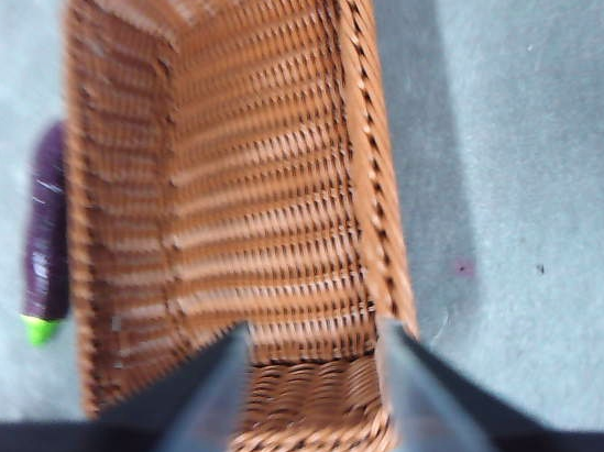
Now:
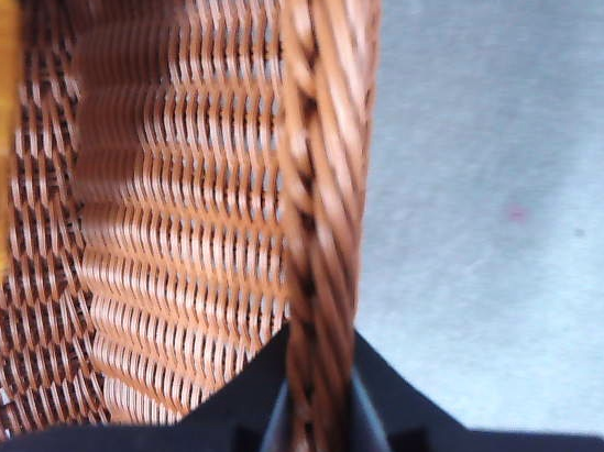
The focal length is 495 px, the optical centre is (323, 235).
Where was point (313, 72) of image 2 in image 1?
moved
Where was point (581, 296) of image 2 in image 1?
[575, 346]
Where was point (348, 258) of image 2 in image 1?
moved
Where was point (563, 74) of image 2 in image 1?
[457, 105]
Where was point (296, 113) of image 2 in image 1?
moved
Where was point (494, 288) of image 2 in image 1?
[467, 362]
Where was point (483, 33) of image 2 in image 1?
hidden
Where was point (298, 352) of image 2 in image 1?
on the gripper
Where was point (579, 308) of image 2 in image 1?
[578, 362]
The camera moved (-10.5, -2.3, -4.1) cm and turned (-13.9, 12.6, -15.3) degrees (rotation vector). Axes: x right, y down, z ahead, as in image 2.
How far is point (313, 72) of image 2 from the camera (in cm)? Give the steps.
In image 1: it moved, so can't triangulate
Depth ≈ 8.8 cm
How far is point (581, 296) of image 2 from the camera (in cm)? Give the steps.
In image 1: (575, 346)
Lens distortion: small
Corrected for the turn = (575, 346) rotated by (13.9, -12.6, 15.3) degrees = (426, 263)
Shift in x = 426 - 581 = -155 px
Pixels from centre = 426 - 323 = 103 px
Depth = (focal length · move right - pixels from centre · move ahead) / shift = (495 · (-10.5) - 103 · (-4.1)) / (-155) = (-5197.5 - (-422.3)) / (-155) = -4775.2 / (-155) = 30.8 cm
